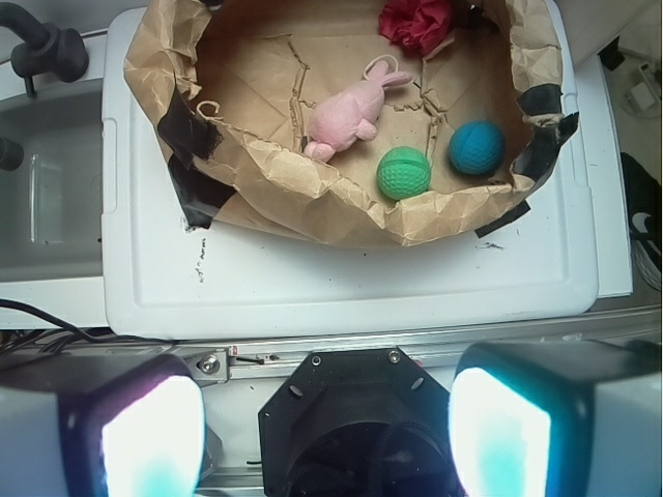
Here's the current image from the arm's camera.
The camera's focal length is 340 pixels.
Figure out whether the blue ball located at (476, 147) or the point at (513, 32) is nearer the camera.

The point at (513, 32)

How far from the camera would you say the point at (451, 281) is? Measure in cm.

About 27.8cm

i need the depth for the point at (577, 302)
Measure in cm.

About 27.4cm

How far off is the point at (543, 128) from whoever took this picture? Measure in cm.

About 17.8cm

Find out if the point at (443, 128) is farther than 14cm from the camera
Answer yes or no.

Yes

What's the camera's distance to the point at (246, 87)? Measure in cm.

About 29.4cm

Guess how far the point at (179, 224) is from the lens. Measure in cm.

About 28.5cm

How long would a straight line from the point at (577, 302) to the blue ball located at (476, 147) be? Measure in cm.

About 16.0cm

